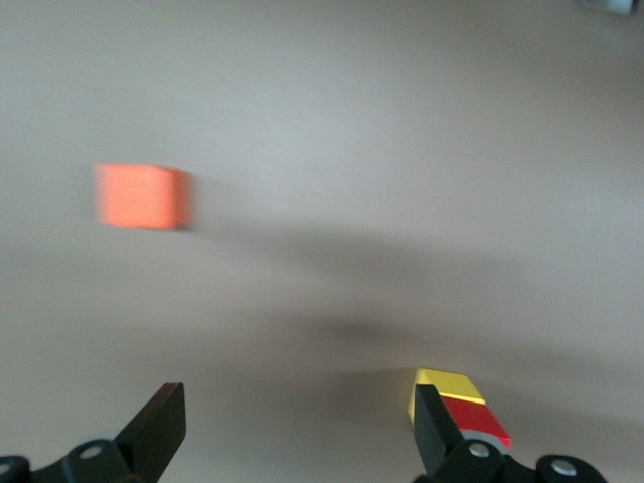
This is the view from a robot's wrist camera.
Prompt: If the camera pans left, will the orange cube at [137, 195] drift toward the middle of the frame? Return JSON.
Response: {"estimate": "yes"}

Prompt: To pass between the orange cube at [137, 195] and the yellow block at [453, 384] without going around either, which side of the yellow block at [453, 384] should the fingers skim past, right or left? Return JSON.
Response: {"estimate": "left"}

Prompt: Using the usual image convention with the origin at the top-left corner, which has a greater row index: the red block at [473, 417] or the orange cube at [137, 195]? Return JSON.
Response: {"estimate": "the red block"}

